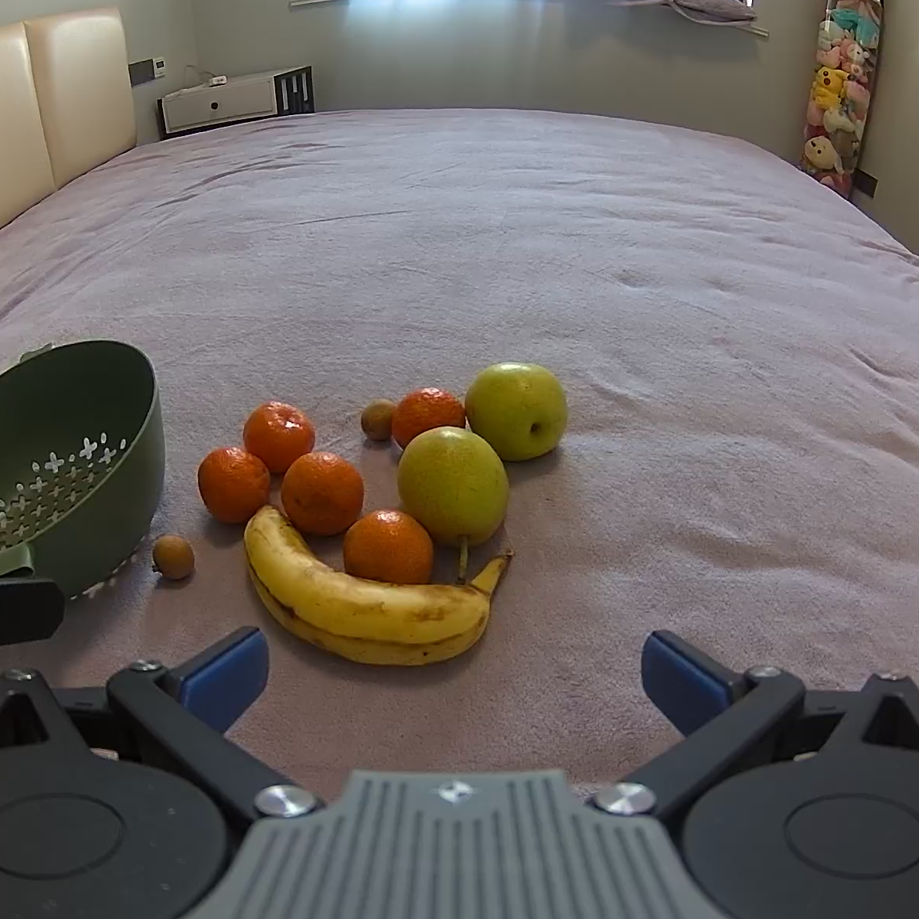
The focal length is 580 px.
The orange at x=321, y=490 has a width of 4.8 cm.
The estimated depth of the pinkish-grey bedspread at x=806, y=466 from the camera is 35.9 cm.
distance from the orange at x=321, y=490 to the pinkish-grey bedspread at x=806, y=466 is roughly 32.7 cm
